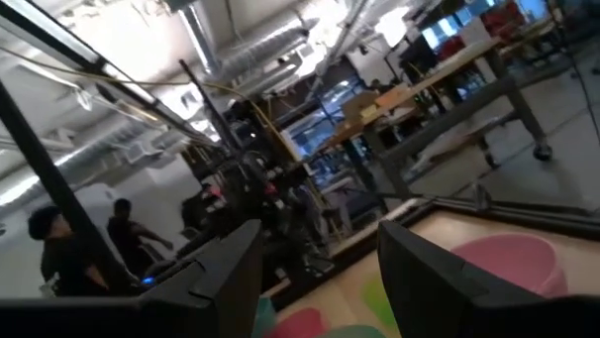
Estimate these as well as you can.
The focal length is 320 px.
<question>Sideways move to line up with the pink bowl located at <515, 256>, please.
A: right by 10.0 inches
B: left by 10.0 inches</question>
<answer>A</answer>
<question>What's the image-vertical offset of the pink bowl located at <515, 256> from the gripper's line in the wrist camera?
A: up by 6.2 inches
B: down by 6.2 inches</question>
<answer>B</answer>
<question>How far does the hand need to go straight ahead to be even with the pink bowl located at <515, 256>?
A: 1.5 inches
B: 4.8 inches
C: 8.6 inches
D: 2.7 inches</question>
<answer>C</answer>
